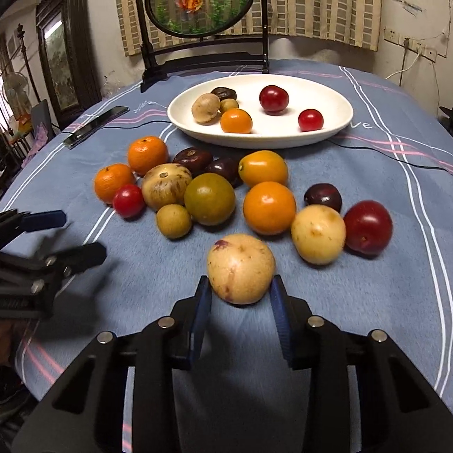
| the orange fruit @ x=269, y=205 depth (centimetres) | 14 |
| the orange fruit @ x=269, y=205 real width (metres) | 0.04 |
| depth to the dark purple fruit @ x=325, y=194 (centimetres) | 15 |
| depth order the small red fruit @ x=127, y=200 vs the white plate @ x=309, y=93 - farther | white plate |
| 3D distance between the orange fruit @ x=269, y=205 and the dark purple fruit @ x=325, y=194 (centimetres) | 5 |
